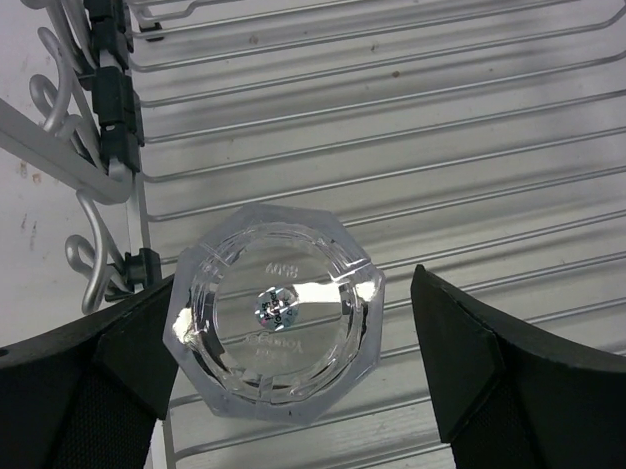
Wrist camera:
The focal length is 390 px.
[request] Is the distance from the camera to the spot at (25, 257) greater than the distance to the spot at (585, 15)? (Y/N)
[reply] N
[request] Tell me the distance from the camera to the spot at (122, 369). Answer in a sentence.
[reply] It's 10.1 centimeters away.
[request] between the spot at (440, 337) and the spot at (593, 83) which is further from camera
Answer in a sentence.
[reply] The spot at (593, 83) sits farther back.
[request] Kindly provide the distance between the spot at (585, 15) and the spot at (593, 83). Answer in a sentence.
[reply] They're about 6.1 centimeters apart.
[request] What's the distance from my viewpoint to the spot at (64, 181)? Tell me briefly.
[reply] 14.0 centimeters.
